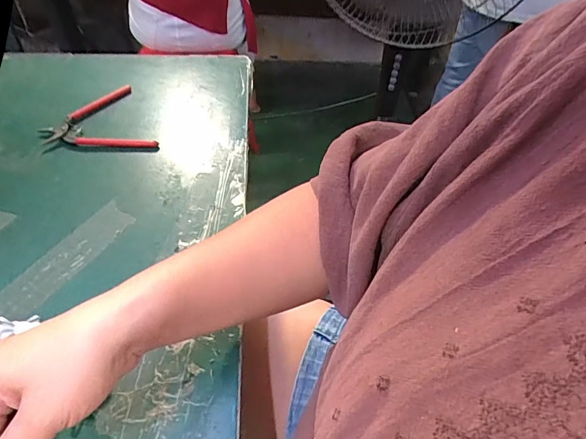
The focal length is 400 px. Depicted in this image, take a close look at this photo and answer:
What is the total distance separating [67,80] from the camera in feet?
1.93

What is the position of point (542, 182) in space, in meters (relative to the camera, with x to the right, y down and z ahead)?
(0.102, -0.015, 0.162)

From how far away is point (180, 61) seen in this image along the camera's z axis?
0.65m

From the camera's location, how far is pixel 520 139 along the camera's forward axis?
6.75 inches

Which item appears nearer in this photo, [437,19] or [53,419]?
[53,419]

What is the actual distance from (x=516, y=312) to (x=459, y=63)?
1.38 metres

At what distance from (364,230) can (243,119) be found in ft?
1.12

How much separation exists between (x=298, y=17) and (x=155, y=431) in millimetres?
1882

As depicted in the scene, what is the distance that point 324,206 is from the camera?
295mm

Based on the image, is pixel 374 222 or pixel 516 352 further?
pixel 374 222

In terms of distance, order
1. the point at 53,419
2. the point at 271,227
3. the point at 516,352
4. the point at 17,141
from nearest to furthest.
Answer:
the point at 516,352
the point at 53,419
the point at 271,227
the point at 17,141

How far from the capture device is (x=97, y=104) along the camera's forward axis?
536 millimetres

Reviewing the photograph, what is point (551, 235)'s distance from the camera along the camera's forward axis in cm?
15.6

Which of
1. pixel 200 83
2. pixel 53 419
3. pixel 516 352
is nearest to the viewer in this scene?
pixel 516 352

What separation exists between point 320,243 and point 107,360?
0.519 feet

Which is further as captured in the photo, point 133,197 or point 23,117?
point 23,117

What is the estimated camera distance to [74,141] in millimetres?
487

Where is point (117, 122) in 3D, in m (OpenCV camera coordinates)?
(-0.237, -0.131, 0.537)

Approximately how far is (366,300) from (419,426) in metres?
0.08

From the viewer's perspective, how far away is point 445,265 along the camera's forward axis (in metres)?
0.18

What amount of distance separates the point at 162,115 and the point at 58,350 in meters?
0.40

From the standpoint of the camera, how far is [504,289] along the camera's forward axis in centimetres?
16.1

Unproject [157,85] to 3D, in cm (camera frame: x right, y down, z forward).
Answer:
(-20.3, -20.0, 59.4)
